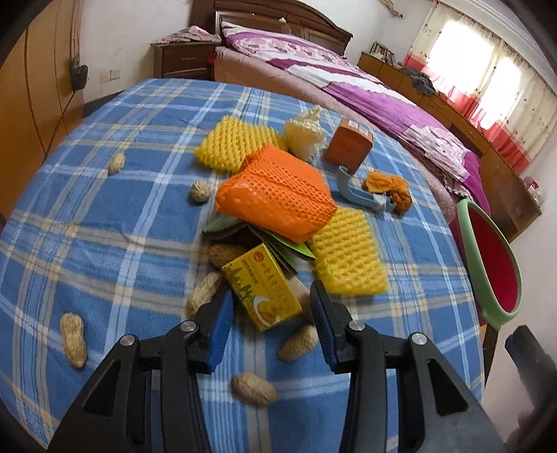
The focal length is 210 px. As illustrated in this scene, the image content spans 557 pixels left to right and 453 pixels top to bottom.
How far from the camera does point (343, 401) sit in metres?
0.100

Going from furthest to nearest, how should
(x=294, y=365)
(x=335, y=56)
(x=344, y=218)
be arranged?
(x=335, y=56)
(x=344, y=218)
(x=294, y=365)

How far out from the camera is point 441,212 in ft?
0.895

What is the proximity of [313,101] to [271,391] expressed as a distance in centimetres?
97.6

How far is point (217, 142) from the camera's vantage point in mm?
184

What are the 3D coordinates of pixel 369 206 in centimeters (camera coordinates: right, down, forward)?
(9.7, -2.5, 20.7)

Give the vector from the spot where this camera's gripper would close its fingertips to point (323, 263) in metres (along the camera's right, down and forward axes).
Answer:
(0.033, -0.012, 0.013)

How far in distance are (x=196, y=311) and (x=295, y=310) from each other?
54 millimetres

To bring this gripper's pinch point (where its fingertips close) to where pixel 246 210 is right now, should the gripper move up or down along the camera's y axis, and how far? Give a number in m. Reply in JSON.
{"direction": "up", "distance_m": 0.045}

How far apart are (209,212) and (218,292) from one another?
2.84 inches

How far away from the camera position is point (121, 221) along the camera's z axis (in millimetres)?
131

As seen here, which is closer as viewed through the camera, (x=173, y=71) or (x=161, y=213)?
(x=161, y=213)

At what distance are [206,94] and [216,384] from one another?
0.374 meters

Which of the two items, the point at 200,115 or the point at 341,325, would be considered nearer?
the point at 341,325

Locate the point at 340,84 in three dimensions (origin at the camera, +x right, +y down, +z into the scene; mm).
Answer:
(307, -698, 815)

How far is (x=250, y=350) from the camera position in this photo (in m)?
0.110

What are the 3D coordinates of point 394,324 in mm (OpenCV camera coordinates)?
(96, 75, 141)

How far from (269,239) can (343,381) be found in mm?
105

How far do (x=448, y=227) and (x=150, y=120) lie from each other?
453 millimetres

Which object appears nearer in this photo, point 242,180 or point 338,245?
point 242,180

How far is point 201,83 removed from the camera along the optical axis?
31.6 centimetres

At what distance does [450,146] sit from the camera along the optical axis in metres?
0.895

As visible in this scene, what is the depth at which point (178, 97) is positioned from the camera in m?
0.264

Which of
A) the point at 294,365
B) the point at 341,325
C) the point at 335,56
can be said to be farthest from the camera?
the point at 335,56

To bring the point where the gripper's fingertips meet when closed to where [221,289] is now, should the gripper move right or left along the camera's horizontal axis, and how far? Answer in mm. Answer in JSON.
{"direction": "left", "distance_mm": 29}

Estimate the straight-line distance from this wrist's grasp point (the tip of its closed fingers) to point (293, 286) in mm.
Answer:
11

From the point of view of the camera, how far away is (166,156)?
18.1 centimetres
